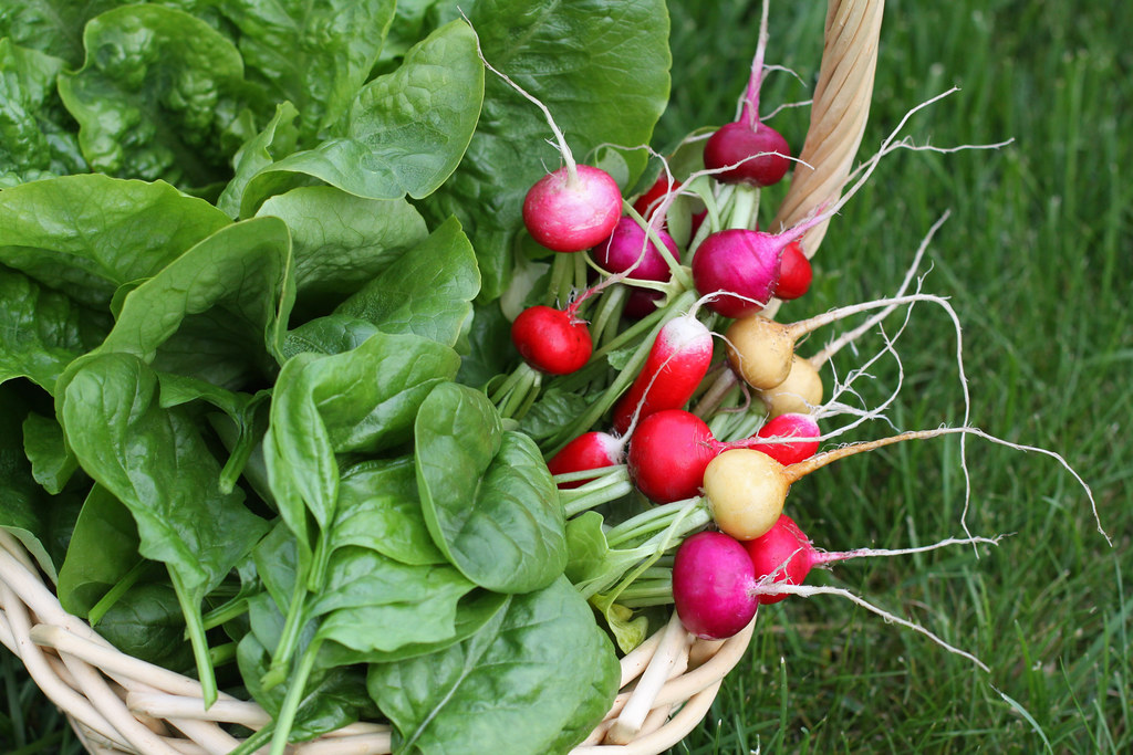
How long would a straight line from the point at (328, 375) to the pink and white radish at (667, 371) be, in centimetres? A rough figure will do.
12 centimetres

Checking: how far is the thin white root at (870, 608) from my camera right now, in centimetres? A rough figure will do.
50 centimetres

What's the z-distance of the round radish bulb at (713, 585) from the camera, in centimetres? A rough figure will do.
47 centimetres

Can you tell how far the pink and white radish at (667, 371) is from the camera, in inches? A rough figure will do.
20 inches

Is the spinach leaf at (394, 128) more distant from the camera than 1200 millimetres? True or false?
false

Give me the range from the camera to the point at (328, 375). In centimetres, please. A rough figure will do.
44 centimetres

